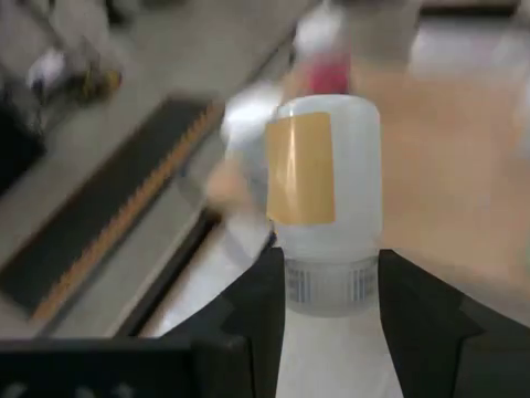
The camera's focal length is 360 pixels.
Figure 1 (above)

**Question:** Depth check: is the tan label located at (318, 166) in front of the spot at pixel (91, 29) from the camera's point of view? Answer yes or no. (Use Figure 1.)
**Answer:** Yes.

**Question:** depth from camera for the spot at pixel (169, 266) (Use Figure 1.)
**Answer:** 0.46 m.

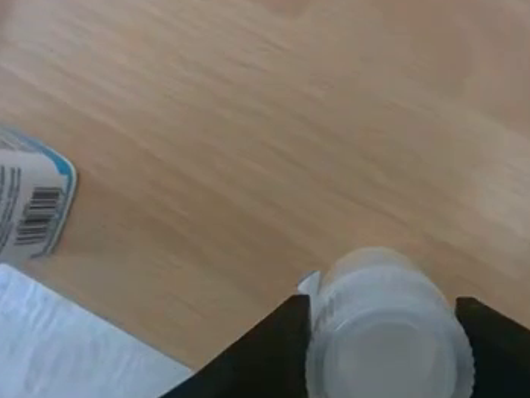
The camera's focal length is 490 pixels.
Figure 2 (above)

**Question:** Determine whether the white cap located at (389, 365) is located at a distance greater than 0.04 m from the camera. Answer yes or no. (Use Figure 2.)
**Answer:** Yes.

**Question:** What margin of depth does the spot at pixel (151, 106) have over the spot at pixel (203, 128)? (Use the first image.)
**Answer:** 0.33 m.

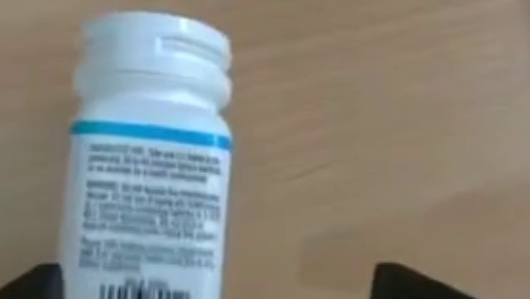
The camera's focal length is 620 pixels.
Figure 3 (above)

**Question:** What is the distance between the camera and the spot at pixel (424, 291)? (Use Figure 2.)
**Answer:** 0.10 m.

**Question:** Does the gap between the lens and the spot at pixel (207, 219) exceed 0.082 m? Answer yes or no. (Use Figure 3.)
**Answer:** Yes.

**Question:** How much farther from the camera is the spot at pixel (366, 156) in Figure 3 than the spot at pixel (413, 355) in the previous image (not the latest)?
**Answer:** 0.10 m.

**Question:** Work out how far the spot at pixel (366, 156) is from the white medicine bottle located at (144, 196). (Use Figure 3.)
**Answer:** 0.09 m.

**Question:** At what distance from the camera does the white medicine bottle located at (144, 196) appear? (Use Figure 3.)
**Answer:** 0.12 m.

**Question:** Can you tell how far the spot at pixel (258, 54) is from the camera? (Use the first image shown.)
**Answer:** 2.44 m.

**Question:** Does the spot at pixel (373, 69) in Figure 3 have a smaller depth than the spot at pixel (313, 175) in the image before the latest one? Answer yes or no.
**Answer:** No.

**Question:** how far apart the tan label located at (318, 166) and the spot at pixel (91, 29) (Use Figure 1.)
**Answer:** 3.99 m.

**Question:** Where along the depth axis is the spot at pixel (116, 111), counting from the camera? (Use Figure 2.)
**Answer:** 0.18 m.

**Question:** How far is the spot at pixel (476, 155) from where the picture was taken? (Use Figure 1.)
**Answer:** 0.26 m.

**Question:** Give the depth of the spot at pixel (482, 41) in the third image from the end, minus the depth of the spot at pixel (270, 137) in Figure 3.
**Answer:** 0.37 m.

